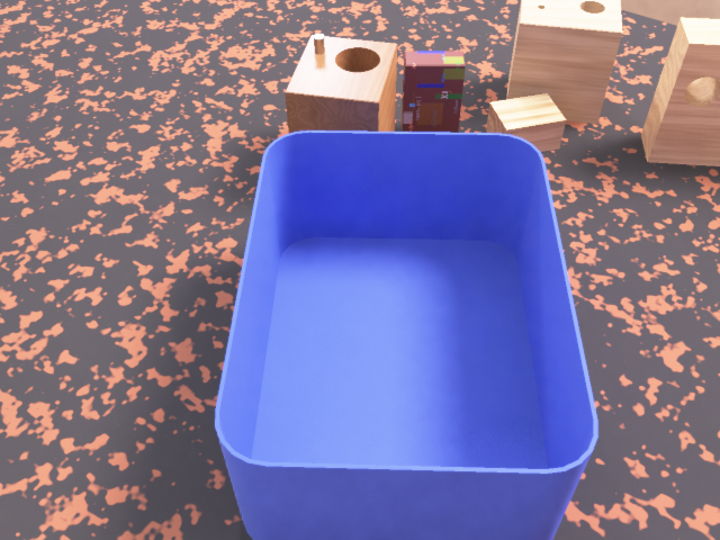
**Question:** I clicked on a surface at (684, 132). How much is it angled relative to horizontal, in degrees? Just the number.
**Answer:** 90

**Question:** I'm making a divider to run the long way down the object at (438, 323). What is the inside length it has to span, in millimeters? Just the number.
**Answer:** 192

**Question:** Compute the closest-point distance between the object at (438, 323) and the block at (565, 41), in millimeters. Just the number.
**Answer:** 131

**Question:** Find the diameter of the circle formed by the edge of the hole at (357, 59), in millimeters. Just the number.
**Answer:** 28

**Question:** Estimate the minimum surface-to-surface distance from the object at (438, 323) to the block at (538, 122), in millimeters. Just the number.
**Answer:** 80

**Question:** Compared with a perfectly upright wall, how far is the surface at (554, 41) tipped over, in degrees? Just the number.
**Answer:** 0

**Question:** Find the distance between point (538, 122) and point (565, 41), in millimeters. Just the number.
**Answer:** 55

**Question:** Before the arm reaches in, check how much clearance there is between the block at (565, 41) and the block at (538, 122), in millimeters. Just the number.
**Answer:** 4

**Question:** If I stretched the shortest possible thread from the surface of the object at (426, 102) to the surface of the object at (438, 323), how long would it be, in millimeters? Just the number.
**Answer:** 96

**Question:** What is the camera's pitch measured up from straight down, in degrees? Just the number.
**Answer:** 42

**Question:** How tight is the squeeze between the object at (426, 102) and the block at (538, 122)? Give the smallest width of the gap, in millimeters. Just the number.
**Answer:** 21

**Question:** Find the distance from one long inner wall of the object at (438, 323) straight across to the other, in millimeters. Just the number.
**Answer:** 140

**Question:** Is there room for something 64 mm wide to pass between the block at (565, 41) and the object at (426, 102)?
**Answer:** No.

